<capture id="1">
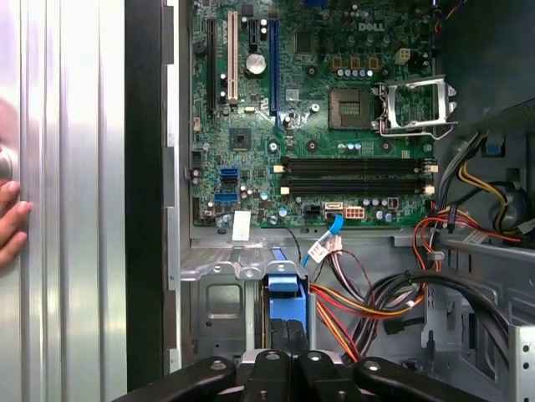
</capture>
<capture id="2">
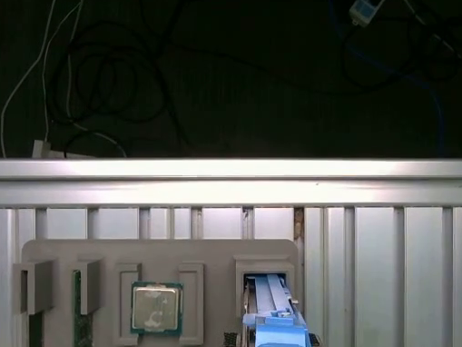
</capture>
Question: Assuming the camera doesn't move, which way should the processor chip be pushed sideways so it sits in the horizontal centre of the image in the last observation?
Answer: right

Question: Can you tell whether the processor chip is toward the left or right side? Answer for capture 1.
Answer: right

